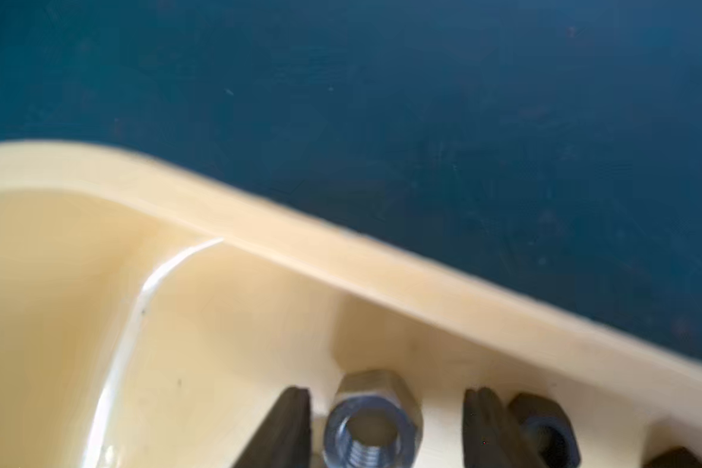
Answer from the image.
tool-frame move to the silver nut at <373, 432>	0.0 inches left; 0.5 inches down; 0.2 inches forward
